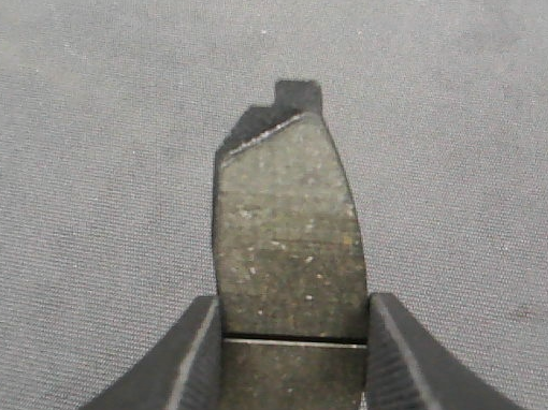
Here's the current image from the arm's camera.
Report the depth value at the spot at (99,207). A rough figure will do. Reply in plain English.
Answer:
In camera coordinates, the spot at (99,207) has a depth of 329mm.
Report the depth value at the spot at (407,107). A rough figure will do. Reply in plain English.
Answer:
In camera coordinates, the spot at (407,107) has a depth of 360mm.
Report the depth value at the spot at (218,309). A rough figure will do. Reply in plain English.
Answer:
In camera coordinates, the spot at (218,309) has a depth of 118mm.
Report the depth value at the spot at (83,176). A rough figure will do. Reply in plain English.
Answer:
In camera coordinates, the spot at (83,176) has a depth of 341mm.
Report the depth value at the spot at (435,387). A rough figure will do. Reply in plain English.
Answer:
In camera coordinates, the spot at (435,387) has a depth of 80mm.
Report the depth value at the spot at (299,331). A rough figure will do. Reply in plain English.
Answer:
In camera coordinates, the spot at (299,331) has a depth of 119mm.
